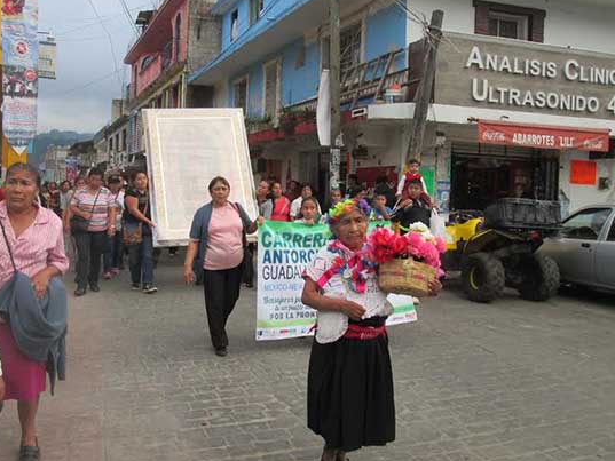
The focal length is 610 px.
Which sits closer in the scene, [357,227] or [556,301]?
[357,227]

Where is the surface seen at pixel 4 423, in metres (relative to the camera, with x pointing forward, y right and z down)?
(4.11, -2.10, 1.34)

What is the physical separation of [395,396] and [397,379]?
48 cm

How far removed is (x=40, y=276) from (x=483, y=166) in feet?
42.3

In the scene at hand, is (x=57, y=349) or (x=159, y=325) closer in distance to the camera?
(x=57, y=349)

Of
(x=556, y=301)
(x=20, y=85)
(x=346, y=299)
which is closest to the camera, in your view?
(x=346, y=299)

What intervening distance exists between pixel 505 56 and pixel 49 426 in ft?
39.5

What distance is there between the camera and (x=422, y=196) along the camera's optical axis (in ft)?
30.4

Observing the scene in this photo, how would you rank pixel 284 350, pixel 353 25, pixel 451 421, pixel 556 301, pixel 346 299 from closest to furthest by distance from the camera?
pixel 346 299 → pixel 451 421 → pixel 284 350 → pixel 556 301 → pixel 353 25

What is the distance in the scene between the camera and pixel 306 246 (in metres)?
6.75

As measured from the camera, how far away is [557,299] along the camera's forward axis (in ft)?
32.9

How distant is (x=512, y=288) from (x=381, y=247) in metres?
8.05

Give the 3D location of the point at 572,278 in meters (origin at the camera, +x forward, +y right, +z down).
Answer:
(9.89, 4.24, 0.77)

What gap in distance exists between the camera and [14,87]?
39.9 ft

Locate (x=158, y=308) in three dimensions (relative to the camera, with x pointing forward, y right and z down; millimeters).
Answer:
(8224, -2040, 1067)

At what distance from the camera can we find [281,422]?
4324 millimetres

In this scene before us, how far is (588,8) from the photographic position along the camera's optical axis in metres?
15.4

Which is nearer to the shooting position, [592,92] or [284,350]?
[284,350]

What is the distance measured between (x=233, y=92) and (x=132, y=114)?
56.0ft

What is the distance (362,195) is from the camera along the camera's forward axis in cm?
1138

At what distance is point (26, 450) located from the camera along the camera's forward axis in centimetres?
353

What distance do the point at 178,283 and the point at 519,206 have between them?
5670 mm

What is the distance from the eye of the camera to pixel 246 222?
248 inches
